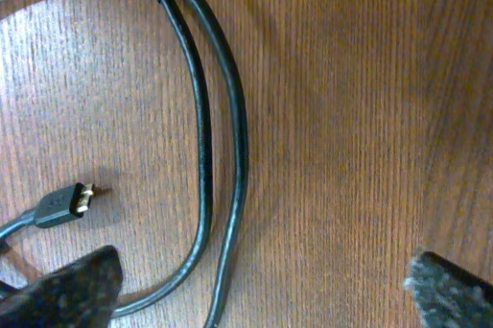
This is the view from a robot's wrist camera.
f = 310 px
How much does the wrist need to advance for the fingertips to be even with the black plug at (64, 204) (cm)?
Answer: About 3.9 centimeters.
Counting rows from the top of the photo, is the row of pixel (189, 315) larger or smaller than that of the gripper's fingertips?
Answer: The row number is larger for pixel (189, 315).
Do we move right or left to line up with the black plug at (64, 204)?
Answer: The answer is left.
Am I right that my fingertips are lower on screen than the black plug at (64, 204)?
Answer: Yes.
